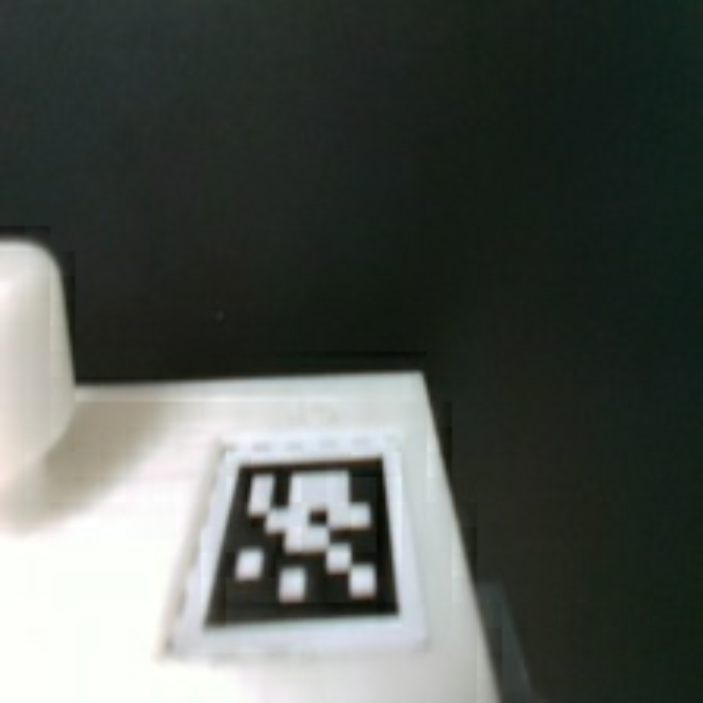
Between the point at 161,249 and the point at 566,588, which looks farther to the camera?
the point at 566,588

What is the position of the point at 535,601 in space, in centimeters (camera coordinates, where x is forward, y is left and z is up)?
(11.8, -4.2, -3.4)

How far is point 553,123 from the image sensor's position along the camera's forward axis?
3.87 inches

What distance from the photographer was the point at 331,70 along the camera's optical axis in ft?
0.305

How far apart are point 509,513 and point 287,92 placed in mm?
71

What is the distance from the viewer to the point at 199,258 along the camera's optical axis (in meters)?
0.097

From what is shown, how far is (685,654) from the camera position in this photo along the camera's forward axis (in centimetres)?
12.4

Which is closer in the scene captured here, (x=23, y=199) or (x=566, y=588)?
(x=23, y=199)

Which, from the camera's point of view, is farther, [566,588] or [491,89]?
[566,588]

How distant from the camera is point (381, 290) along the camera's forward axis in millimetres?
102

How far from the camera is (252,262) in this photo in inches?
3.87

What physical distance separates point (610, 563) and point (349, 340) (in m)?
0.070

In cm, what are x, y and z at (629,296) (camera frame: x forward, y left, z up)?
(10.6, -5.8, 0.6)

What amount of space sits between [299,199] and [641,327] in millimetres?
75

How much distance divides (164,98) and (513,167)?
67mm

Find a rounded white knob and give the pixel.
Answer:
[26, 362]

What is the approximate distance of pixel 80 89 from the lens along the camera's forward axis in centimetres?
9.0

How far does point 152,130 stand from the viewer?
9.3 cm
